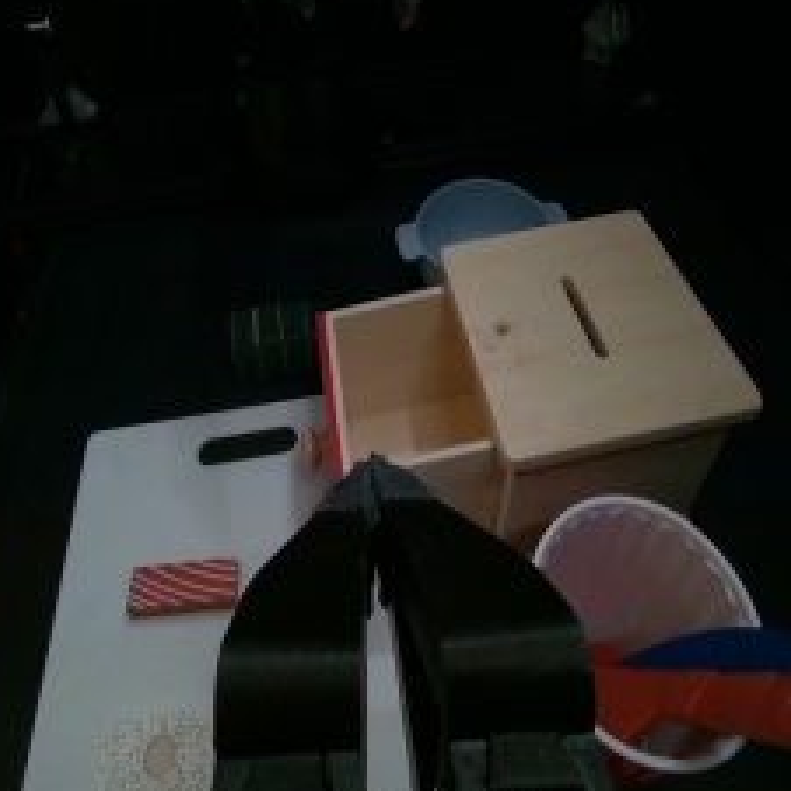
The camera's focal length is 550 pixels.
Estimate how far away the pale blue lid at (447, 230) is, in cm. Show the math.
True size ~ 13.3 cm
Edges: (399, 254), (525, 193)
Apparent size = sqrt((525 - 399)**2 + (254 - 193)**2) = 140 px
Distance = focal length * true size / apparent size = 550 * 13.3 / 140 = 52.2 cm
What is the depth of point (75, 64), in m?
0.73
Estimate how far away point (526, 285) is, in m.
0.36
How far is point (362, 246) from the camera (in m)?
0.59
